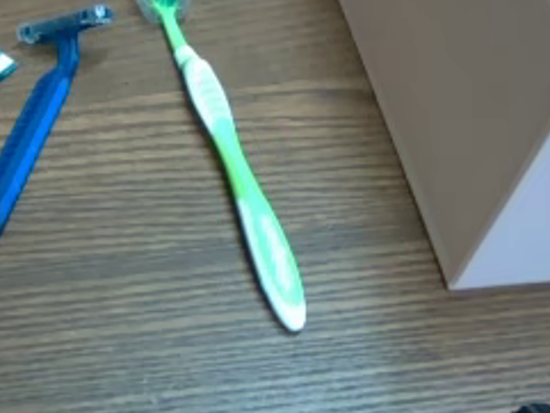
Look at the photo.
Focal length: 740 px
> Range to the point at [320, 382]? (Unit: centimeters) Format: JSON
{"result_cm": 23.3}
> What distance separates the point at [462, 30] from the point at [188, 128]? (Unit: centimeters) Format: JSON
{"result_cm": 10.7}
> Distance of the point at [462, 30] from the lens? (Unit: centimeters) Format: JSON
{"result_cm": 23.5}
